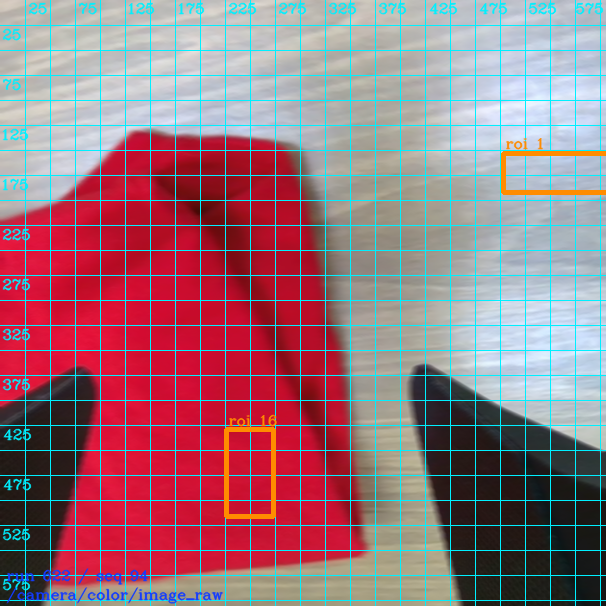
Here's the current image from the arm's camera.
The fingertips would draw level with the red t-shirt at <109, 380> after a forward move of 6 cm.
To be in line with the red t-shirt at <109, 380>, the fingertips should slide 7 cm left.
